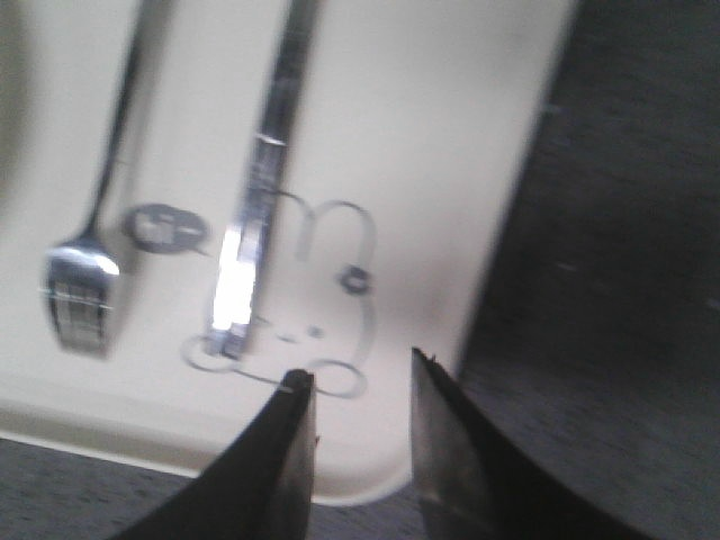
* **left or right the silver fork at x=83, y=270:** Left.
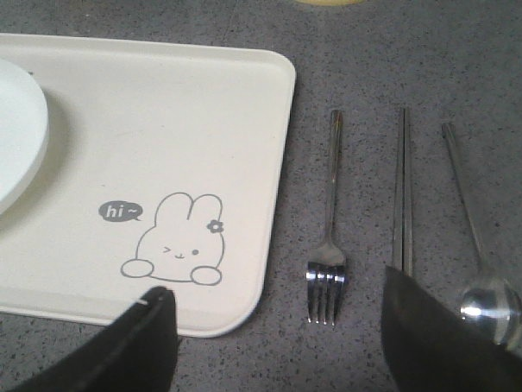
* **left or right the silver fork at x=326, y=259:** Right.
